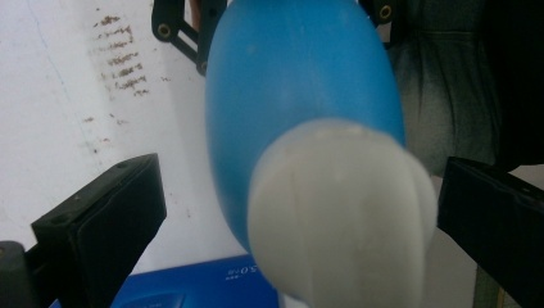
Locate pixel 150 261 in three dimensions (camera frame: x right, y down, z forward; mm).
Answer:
(-140, 123, 319)

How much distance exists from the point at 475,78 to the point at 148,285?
19.00 inches

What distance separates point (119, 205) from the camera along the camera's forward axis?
85 mm

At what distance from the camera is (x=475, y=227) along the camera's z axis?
9.3 cm

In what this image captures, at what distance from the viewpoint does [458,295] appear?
1.242 meters

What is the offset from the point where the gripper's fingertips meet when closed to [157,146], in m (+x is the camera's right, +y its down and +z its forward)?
(-0.126, -0.015, 0.168)

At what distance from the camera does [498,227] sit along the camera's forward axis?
8.5 centimetres

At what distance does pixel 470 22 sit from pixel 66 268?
1.525 feet

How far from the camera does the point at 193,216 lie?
12.06 inches

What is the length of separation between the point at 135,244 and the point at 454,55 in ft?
1.469

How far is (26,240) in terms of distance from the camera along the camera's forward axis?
303 millimetres

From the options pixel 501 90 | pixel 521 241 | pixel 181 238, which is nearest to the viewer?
pixel 521 241

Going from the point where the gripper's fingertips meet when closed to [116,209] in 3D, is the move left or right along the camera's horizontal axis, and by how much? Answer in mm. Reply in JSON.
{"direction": "left", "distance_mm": 56}

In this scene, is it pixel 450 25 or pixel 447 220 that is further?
pixel 450 25

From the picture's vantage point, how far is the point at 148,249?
0.315m

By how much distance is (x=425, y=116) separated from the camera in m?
0.399

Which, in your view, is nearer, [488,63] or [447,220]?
[447,220]

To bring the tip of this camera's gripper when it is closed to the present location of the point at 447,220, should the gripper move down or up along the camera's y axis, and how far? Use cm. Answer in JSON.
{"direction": "down", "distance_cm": 1.7}

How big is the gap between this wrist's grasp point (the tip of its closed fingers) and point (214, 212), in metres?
0.214

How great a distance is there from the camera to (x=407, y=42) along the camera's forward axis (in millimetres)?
445

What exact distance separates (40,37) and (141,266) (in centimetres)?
25.1

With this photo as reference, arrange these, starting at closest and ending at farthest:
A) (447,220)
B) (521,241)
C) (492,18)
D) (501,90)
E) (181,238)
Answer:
(521,241), (447,220), (181,238), (492,18), (501,90)

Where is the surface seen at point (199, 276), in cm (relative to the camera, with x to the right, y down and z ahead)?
(-7.9, 13.2, 30.1)

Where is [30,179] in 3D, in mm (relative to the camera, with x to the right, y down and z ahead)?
(-248, 25, 283)

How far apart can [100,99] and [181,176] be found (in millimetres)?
106

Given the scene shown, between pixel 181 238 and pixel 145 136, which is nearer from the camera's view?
pixel 145 136

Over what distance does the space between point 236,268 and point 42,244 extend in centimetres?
25.7
